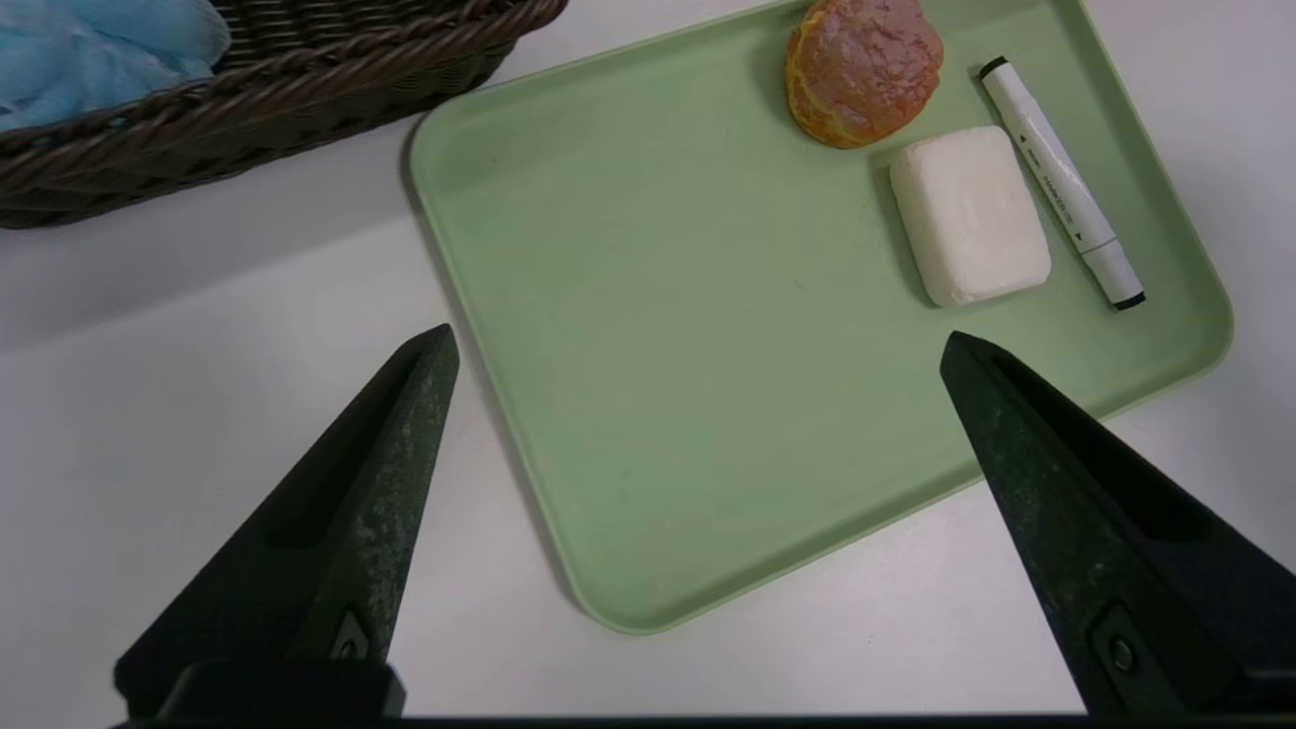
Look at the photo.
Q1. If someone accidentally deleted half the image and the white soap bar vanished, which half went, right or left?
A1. right

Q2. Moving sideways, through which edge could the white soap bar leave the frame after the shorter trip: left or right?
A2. right

